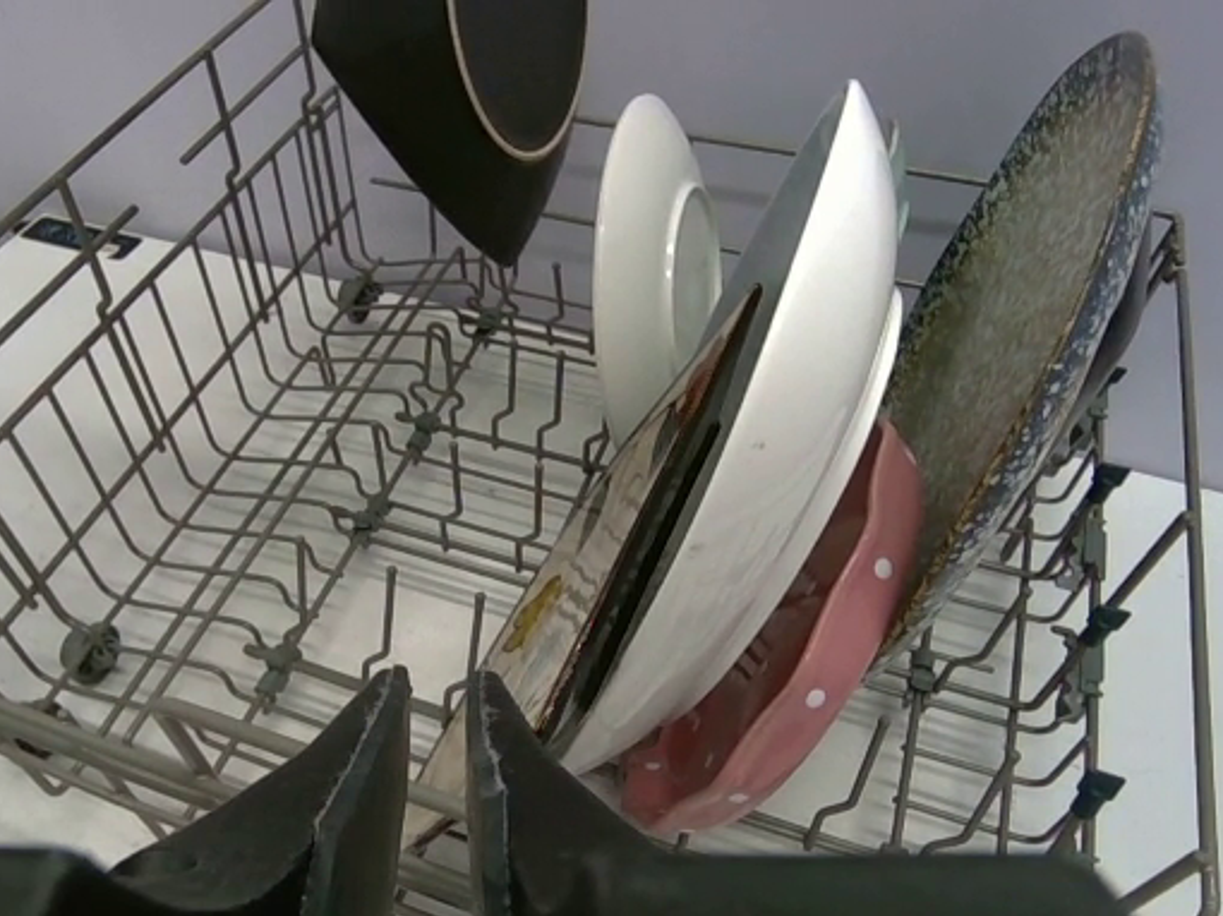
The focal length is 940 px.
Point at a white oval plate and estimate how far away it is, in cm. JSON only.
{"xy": [818, 262], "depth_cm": 20.0}
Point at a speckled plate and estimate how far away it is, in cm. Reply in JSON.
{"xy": [1027, 286], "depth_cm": 35.4}
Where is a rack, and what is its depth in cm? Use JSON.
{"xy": [226, 485], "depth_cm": 61.2}
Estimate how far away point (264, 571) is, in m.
0.55
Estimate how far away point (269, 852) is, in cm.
7.7
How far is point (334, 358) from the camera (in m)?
0.68
